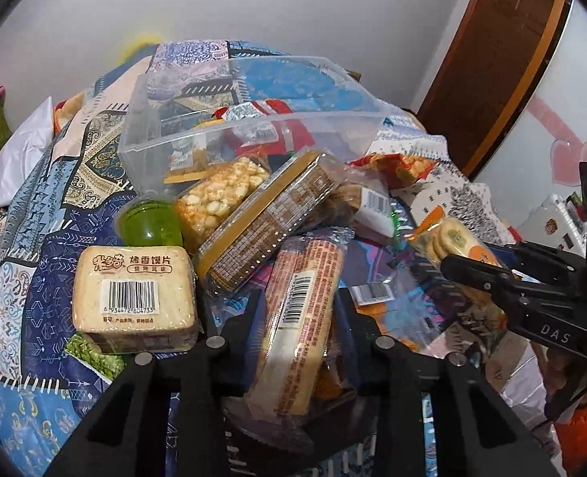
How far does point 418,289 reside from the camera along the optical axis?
0.569 feet

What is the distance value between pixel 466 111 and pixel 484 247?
195.5cm

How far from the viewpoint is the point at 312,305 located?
0.353 ft

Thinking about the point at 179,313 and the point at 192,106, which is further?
the point at 192,106

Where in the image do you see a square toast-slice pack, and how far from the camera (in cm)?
(133, 295), 10.8 cm

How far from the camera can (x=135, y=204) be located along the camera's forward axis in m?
0.14

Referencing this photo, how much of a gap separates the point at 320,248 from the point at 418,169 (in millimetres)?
145

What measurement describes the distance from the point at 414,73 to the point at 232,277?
7.194ft

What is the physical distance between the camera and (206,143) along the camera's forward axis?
17.2 centimetres

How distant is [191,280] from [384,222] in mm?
141

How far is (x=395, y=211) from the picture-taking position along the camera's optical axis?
0.721ft

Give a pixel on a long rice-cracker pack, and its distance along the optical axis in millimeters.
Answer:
[301,319], 102 millimeters

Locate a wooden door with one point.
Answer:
[489, 63]

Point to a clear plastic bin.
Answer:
(205, 107)

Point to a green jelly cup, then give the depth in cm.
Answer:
(151, 223), 14.4 cm

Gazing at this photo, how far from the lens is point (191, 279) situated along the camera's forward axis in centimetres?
13.1

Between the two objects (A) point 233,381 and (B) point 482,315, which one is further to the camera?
(B) point 482,315

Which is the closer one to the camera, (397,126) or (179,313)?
(179,313)

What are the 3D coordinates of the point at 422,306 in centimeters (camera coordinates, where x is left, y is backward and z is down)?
(-9.7, -16.3, 5.2)

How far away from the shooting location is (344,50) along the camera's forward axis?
1.22 metres

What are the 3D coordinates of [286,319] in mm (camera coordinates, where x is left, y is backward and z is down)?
(3, -102, 35)

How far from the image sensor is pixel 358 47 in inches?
47.84

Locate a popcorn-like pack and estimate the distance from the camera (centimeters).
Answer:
[221,199], 16.0 centimeters
